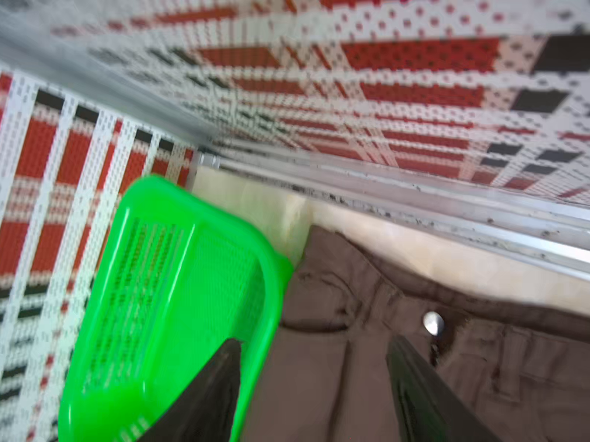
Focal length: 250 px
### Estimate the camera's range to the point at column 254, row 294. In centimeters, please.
33 centimeters

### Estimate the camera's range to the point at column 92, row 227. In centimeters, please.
39 centimeters

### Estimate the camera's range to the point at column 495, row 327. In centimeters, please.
21 centimeters

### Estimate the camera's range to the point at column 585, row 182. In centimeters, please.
18 centimeters

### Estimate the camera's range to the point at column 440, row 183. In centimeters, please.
27 centimeters

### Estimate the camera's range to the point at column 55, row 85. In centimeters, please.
31 centimeters

